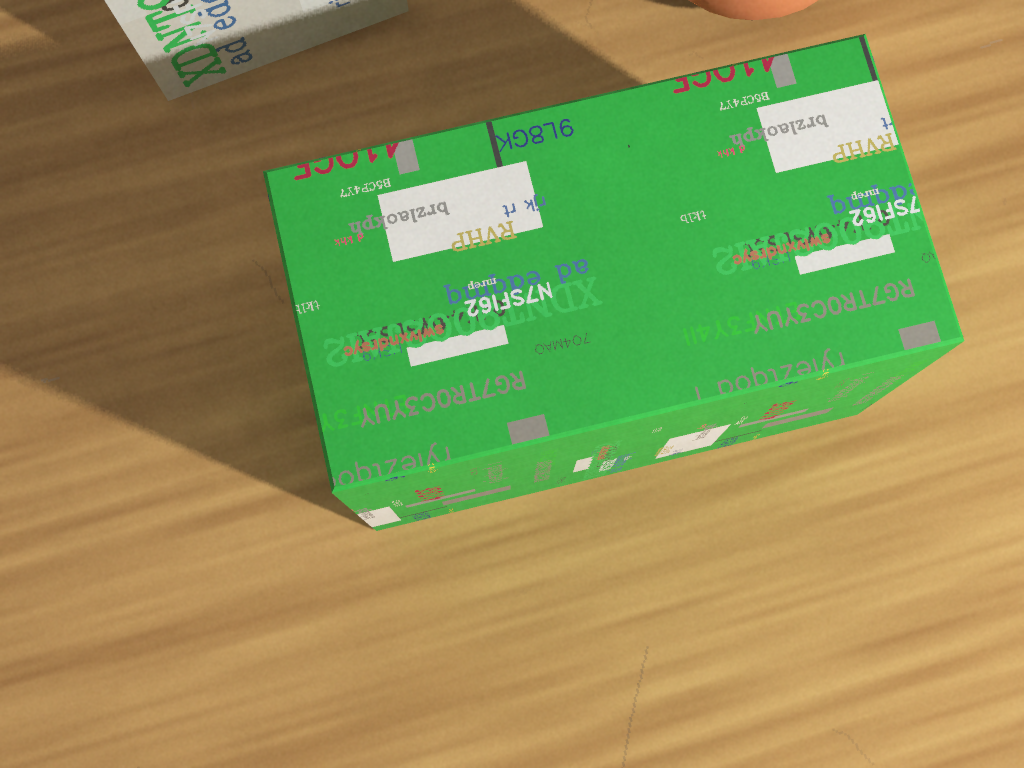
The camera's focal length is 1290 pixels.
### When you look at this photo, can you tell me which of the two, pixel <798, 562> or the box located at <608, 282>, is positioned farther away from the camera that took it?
Pixel <798, 562> is more distant.

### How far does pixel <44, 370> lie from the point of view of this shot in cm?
Estimated at 31.5cm.

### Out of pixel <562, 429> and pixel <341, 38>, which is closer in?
Looks like pixel <562, 429>.

